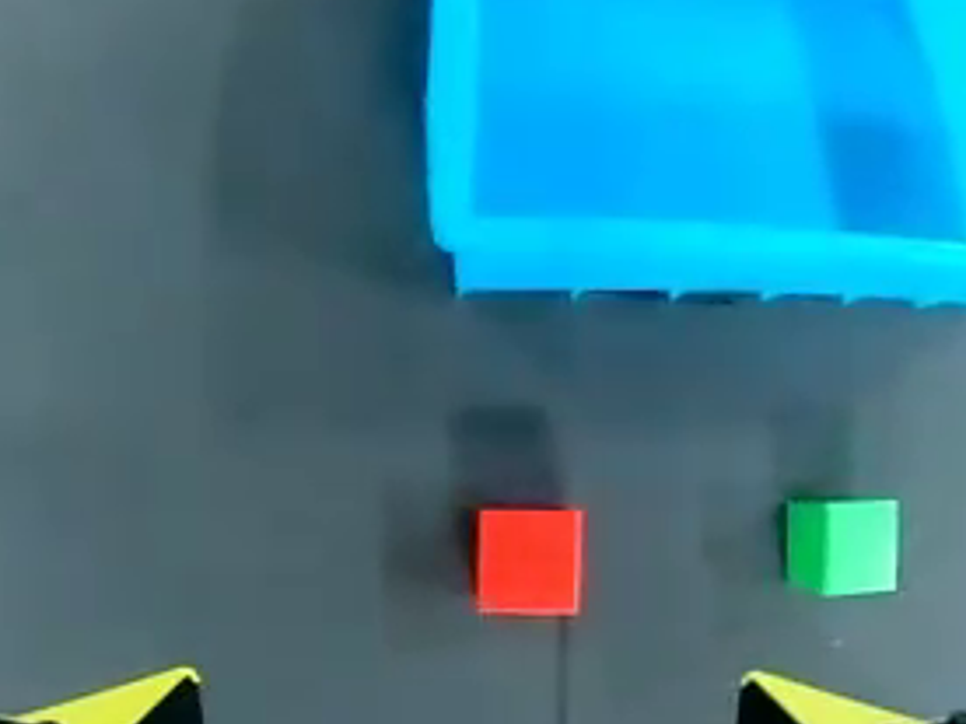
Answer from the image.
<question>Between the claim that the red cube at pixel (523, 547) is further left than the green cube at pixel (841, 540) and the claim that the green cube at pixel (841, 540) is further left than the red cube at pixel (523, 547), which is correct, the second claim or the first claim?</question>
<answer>The first claim</answer>
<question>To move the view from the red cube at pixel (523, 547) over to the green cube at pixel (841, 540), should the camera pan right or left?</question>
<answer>Right</answer>
